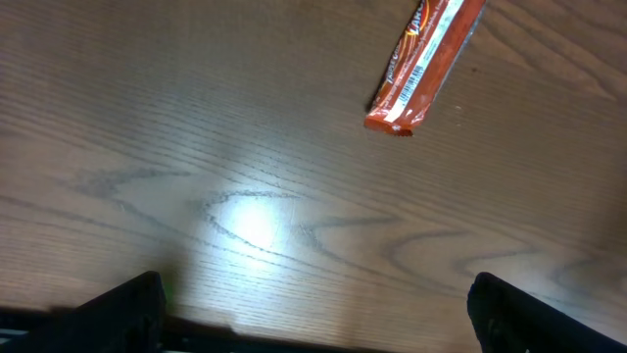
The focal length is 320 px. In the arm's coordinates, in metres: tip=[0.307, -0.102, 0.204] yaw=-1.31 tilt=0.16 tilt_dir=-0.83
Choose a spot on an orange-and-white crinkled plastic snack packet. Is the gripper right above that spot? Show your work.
Orange-and-white crinkled plastic snack packet: pixel (441, 27)
Going straight down, the gripper lands at: (281, 127)
Error right in the picture ≈ 0.128 m
Error up in the picture ≈ 0.085 m
Picture right, in the arm's axes = (cos(yaw), sin(yaw)) = (cos(-1.31), sin(-1.31)) = (0.258, -0.966)
Picture up, in the arm's axes = (-sin(yaw), cos(yaw)) = (0.966, 0.258)
Move = error right × picture right + error up × picture up = 0.128 × (0.258, -0.966) + 0.085 × (0.966, 0.258) = (0.115, -0.102) m
Goal = tip + move = (0.307, -0.102) + (0.115, -0.102) = (0.422, -0.204) m
Length of the move = √(0.115² + (-0.102)²) = 0.154 m
Lined up (within 0.02 m)? 0.154 ≥ 0.02, so no
